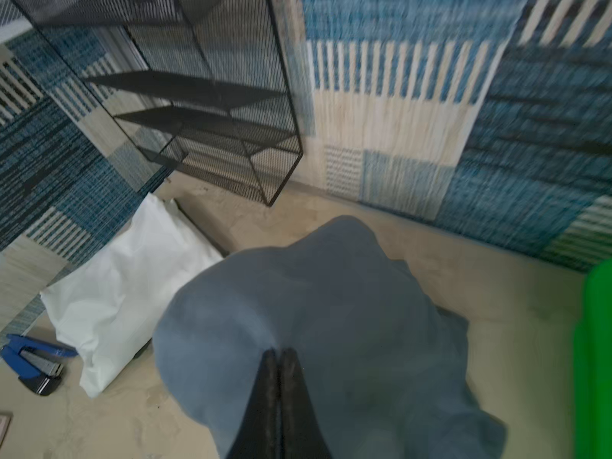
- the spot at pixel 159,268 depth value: 405 millimeters
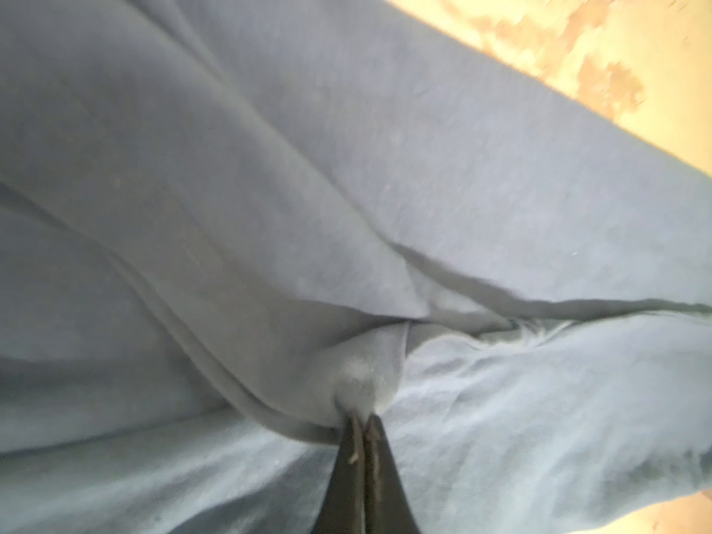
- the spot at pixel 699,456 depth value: 219 millimeters
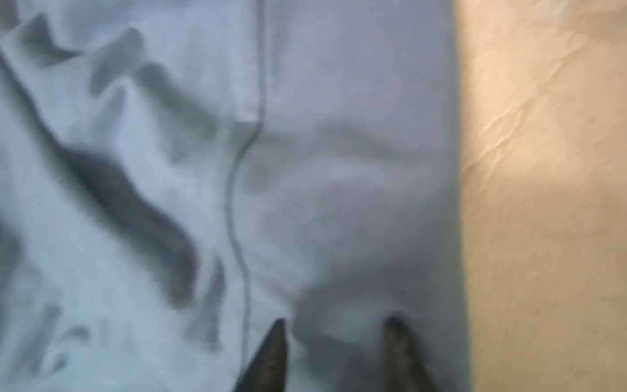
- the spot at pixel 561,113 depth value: 79 millimeters
